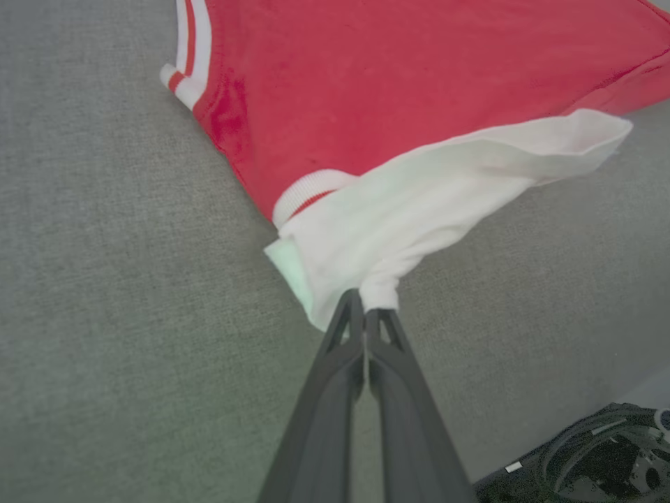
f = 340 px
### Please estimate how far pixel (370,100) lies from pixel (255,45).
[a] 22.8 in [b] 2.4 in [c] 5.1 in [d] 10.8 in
[b]

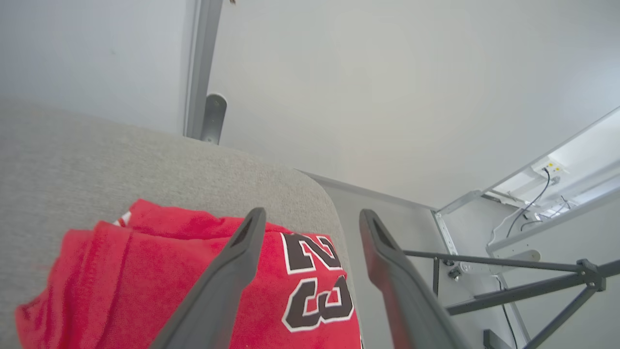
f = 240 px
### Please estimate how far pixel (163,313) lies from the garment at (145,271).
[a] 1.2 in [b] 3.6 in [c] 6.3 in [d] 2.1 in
[a]

